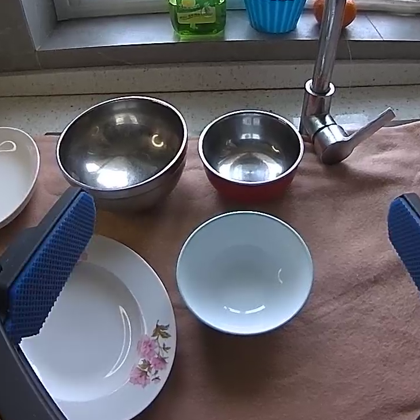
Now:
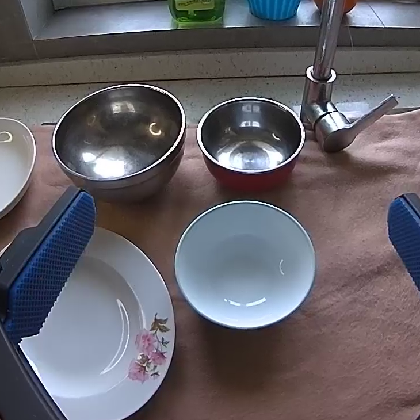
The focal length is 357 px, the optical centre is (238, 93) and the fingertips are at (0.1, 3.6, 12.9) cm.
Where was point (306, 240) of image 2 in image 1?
[304, 249]
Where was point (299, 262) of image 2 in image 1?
[297, 271]
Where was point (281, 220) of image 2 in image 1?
[280, 230]
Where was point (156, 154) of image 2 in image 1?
[158, 165]
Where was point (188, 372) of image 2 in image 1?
[188, 377]
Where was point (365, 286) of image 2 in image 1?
[361, 295]
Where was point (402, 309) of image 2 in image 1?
[398, 317]
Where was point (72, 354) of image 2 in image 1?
[75, 359]
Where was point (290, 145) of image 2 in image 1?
[289, 157]
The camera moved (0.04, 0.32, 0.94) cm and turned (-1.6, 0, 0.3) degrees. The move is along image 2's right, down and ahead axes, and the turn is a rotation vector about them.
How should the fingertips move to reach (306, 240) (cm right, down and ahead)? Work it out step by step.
Match in image 1: (304, 249)
Lens distortion: too large to triangulate
Depth by eye: about 26.9 cm
Right of the camera: about 5.5 cm
Down from the camera: about 11.9 cm
From the fingertips = (right, down, depth) - fingertips = (5.5, 11.9, 26.9) - (0.1, 3.6, 12.9) = (5.4, 8.3, 14.0) cm
Is that point where the fingertips would close? no
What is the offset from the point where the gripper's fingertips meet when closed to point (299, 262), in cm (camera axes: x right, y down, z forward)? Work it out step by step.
Match in image 1: (297, 271)
Lens distortion: too large to triangulate
Depth by eye: about 26.5 cm
Right of the camera: about 5.0 cm
Down from the camera: about 13.8 cm
From the fingertips = (right, down, depth) - fingertips = (5.0, 13.8, 26.5) - (0.1, 3.6, 12.9) = (4.9, 10.2, 13.6) cm
Is that point where the fingertips would close? no
